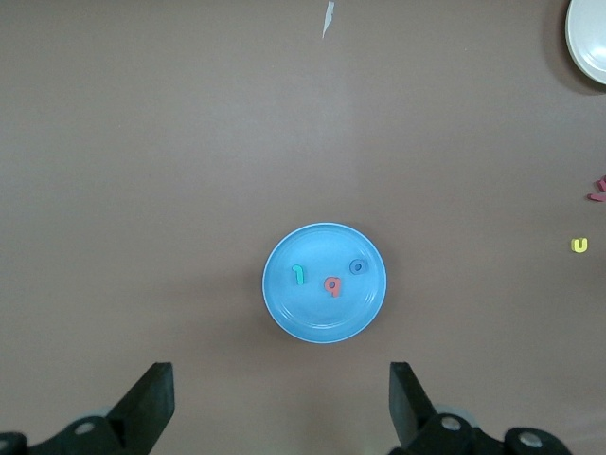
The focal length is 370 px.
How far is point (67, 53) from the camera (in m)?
0.54
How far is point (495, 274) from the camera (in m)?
0.63
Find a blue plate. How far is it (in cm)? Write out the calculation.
Pixel: (325, 277)
Opposite edges: (262, 282), (385, 282)
Span in the image = 385 - 262 = 123 px
Real span ≈ 19.6 cm
Depth = focal length × real span / span in the image = 370 × 19.6 / 123 = 59.0 cm
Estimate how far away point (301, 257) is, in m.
0.60
